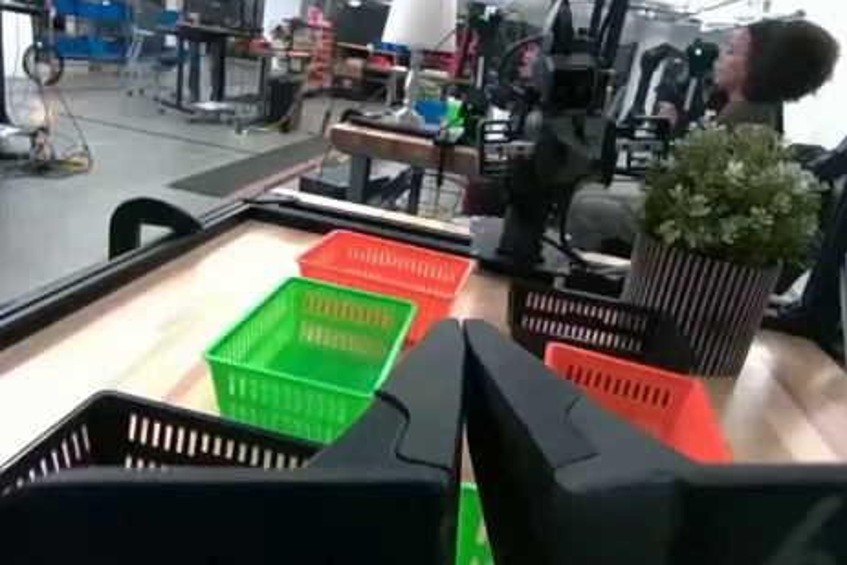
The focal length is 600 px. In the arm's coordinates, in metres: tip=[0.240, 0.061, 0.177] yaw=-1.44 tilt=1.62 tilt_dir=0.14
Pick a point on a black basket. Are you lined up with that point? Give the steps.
Black basket: at (125, 450)
Where the gripper would land, going straight down: below the image
Offset right in the image ≈ -0.138 m
Offset up in the image ≈ 0.165 m
Image right, in the arm's axes = (cos(yaw), sin(yaw)) = (cos(-1.44), sin(-1.44)) = (0.130, -0.991)
Image up, in the arm's axes = (-sin(yaw), cos(yaw)) = (0.991, 0.130)
Move = offset right * image right + offset up * image up = -0.138 * (0.130, -0.991) + 0.165 * (0.991, 0.130) = (0.146, 0.158) m
Target = tip + move = (0.240, 0.061) + (0.146, 0.158) = (0.386, 0.219) m
Length of the move = sqrt(0.146^2 + 0.158^2) = 0.215 m
Lined up (within 0.02 m)? 0.215 >= 0.02, so no
